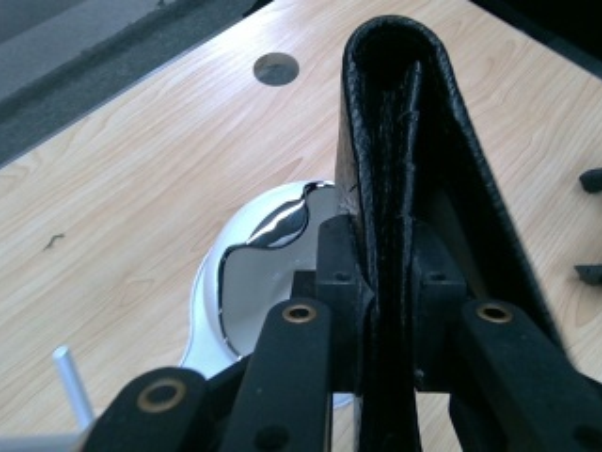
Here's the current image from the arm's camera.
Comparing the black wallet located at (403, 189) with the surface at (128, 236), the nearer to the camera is the black wallet located at (403, 189).
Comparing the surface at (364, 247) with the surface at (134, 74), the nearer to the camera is the surface at (364, 247).
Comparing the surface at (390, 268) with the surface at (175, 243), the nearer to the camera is the surface at (390, 268).
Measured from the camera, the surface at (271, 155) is 0.395m away.
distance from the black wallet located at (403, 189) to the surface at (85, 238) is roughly 0.343m
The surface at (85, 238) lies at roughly 0.363m from the camera.
